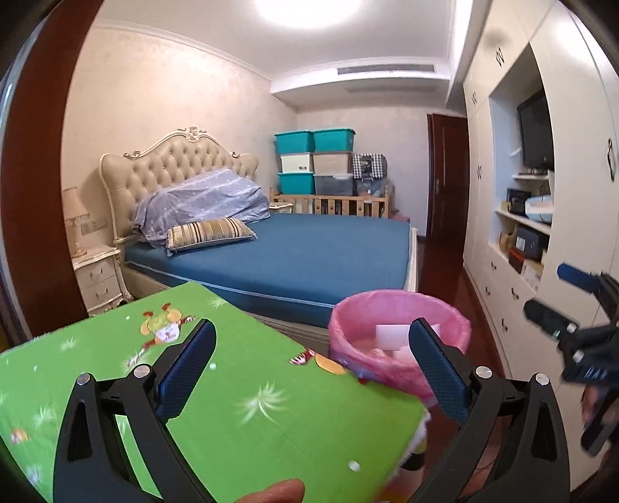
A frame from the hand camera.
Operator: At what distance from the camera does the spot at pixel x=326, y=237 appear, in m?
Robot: Maybe 1.490 m.
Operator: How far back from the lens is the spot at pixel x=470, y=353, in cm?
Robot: Estimated at 115.0 cm.
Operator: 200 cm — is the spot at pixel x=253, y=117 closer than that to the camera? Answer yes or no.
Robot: No
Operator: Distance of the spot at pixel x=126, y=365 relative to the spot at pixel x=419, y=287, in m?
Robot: It's about 2.300 m.
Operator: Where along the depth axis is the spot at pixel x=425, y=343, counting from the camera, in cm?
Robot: Estimated at 9.1 cm.
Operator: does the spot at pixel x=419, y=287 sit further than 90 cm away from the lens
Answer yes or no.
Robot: Yes
